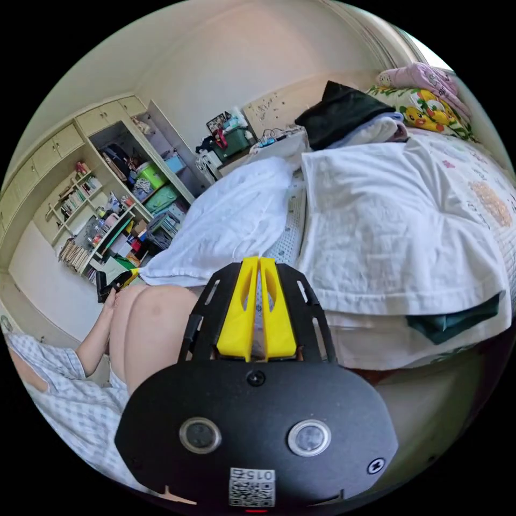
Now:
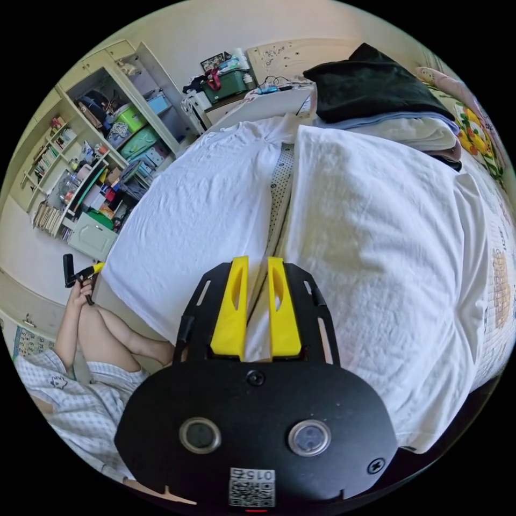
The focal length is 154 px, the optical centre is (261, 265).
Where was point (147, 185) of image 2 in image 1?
[170, 237]
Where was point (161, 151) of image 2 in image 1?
[182, 207]
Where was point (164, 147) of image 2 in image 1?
[184, 203]
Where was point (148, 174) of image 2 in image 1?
[171, 227]
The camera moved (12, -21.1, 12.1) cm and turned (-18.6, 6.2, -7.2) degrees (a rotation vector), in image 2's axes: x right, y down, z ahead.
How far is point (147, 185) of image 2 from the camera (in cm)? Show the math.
Match in image 1: (170, 237)
Lens distortion: too large to triangulate
Depth by eye ≈ 219.4 cm
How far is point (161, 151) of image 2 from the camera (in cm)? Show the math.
Match in image 1: (182, 207)
Lens distortion: too large to triangulate
Depth by eye ≈ 244.0 cm
